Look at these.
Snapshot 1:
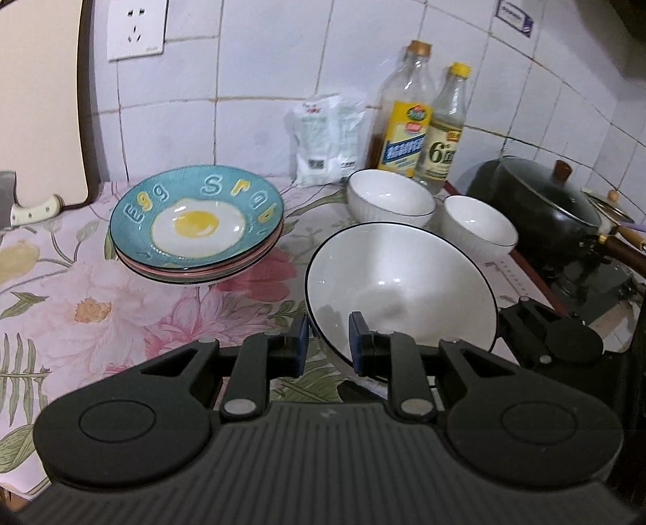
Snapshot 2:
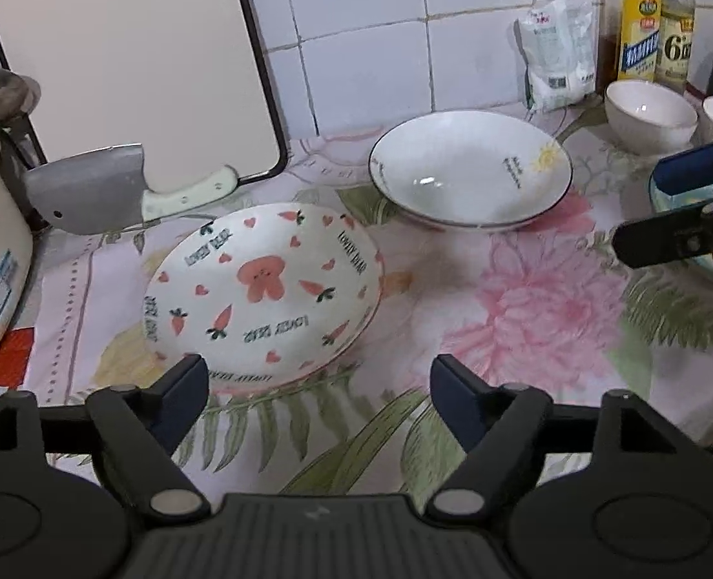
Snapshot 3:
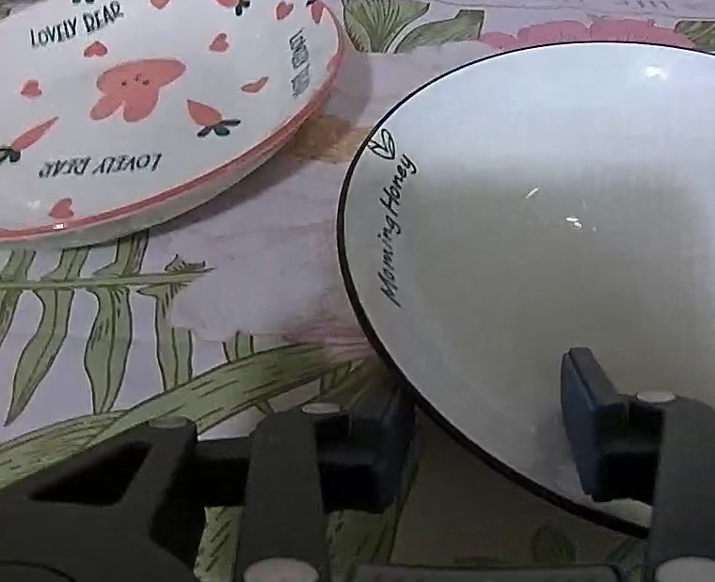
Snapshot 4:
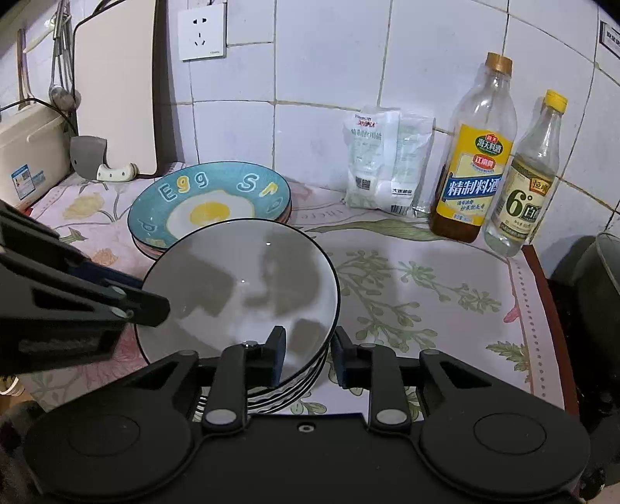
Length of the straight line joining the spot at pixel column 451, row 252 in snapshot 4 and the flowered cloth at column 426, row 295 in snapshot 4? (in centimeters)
9.3 centimeters

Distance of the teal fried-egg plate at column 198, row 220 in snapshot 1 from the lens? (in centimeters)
The camera is 32.7 centimeters from the teal fried-egg plate at column 198, row 220 in snapshot 1.

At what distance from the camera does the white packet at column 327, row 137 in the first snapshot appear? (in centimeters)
Its depth is about 42.6 centimeters.

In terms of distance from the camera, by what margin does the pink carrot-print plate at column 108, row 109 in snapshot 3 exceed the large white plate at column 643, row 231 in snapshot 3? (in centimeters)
Approximately 7.6 centimeters.

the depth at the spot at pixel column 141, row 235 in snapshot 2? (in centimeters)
Looks like 47.3 centimeters.

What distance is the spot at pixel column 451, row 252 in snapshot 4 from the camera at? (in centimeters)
Depth: 34.3 centimeters.

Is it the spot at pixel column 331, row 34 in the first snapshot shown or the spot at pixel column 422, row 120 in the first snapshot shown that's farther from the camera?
The spot at pixel column 422, row 120 in the first snapshot shown is deeper.

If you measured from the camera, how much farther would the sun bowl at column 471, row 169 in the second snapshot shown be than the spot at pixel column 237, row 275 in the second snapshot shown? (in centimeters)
Depth difference is 7.1 centimeters.

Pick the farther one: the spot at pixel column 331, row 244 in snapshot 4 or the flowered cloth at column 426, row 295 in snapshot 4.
The spot at pixel column 331, row 244 in snapshot 4 sits farther back.

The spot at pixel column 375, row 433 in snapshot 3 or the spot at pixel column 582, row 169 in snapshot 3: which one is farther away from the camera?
Looks like the spot at pixel column 582, row 169 in snapshot 3.

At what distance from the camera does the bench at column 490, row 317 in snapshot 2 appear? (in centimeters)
Estimated at 36.4 centimeters.

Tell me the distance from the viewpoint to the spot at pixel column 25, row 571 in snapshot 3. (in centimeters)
It's about 6.3 centimeters away.

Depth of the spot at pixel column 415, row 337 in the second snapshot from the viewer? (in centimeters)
I'd say 36.2 centimeters.

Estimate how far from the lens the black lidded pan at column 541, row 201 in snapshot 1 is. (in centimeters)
39.6 centimeters from the camera.

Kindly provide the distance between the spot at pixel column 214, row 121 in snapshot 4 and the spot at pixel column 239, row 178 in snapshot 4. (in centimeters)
Looks like 13.6 centimeters.

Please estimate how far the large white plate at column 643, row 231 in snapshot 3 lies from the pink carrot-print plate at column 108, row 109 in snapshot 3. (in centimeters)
22.1 centimeters

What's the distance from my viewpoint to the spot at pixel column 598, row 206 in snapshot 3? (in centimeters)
The depth is 21.6 centimeters.

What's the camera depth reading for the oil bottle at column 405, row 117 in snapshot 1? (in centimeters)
Its depth is about 41.4 centimeters.

